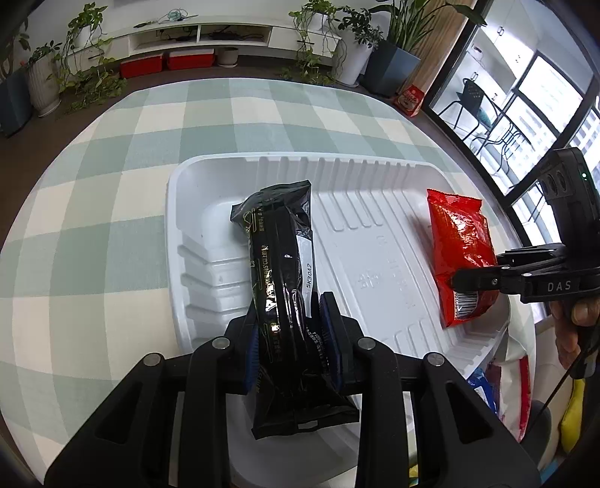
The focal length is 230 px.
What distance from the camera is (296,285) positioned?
3.85 inches

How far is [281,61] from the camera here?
5.180 ft

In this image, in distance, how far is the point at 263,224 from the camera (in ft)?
0.372

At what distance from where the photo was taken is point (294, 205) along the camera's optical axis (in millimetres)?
124

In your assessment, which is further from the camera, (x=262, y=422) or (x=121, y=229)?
(x=121, y=229)

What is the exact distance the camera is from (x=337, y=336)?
0.268ft

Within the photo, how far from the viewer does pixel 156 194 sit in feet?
0.499

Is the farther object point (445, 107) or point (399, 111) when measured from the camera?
point (445, 107)

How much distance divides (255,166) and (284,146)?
0.075 metres

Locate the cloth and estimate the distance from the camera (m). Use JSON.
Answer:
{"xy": [112, 157], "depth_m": 0.156}

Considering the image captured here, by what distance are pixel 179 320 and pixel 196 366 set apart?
32mm

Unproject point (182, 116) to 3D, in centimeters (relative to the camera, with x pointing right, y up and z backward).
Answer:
(-11.7, 13.2, -20.1)

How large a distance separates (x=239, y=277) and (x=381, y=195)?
0.510ft

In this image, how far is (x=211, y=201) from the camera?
0.151m

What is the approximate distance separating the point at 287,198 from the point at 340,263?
0.063 meters

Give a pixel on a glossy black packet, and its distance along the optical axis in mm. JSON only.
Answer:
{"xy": [279, 270], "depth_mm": 101}

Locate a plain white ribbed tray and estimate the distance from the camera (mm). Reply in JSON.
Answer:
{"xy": [375, 176], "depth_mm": 198}

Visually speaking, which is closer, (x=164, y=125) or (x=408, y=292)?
(x=408, y=292)

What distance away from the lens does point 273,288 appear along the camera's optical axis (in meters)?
0.097

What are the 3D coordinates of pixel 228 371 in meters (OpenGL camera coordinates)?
(-0.022, -0.044, -0.067)
